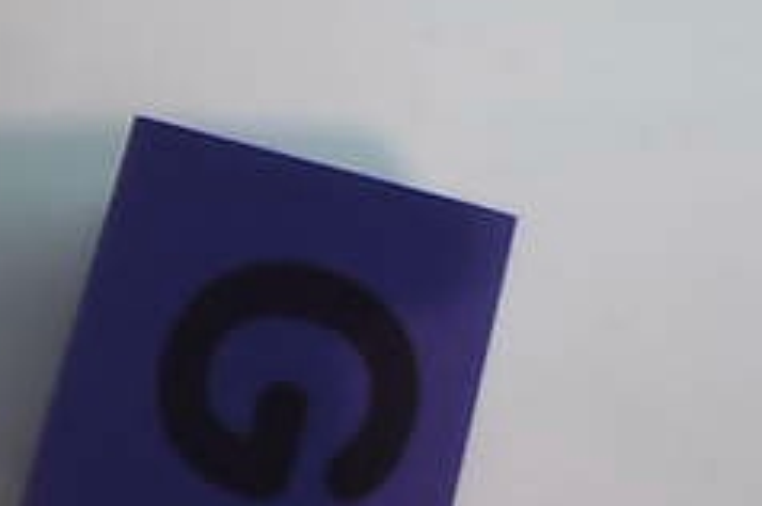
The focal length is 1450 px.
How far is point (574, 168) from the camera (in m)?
0.242
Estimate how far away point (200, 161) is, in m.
0.183
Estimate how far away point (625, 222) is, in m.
0.241
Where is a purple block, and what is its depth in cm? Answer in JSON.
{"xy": [270, 373], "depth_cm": 17.9}
